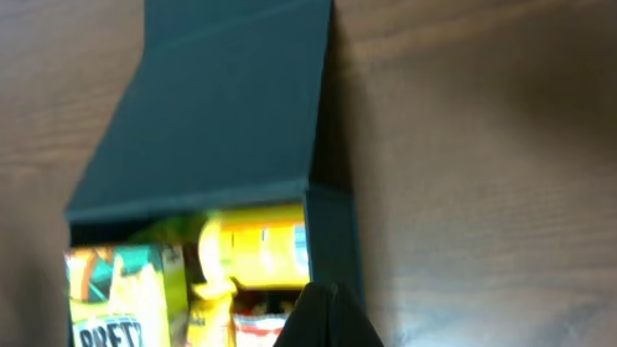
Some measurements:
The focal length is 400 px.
For pixel <255, 172> versus pixel <120, 192>, the deeper object is pixel <120, 192>.
The vector from pixel <6, 324> to the Pretz packet at <115, 327> has a length of 258 mm.
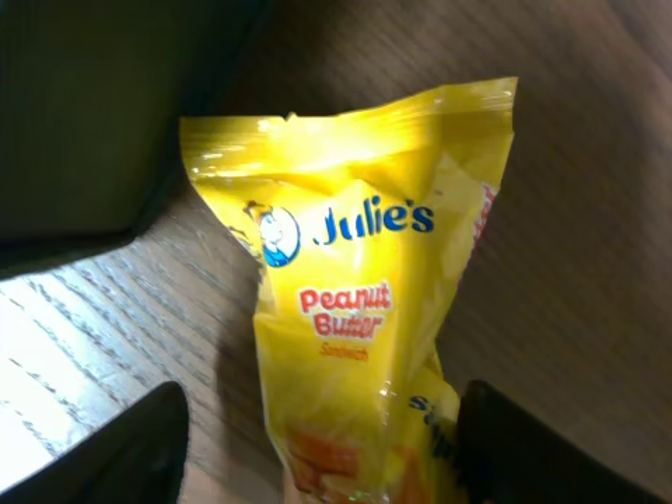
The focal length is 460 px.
For the worktop at <658, 210> versus pixel <277, 153>, the deeper object is the worktop at <658, 210>.
The vector from pixel <444, 443> to the worktop at <658, 210> has a length of 98 mm.
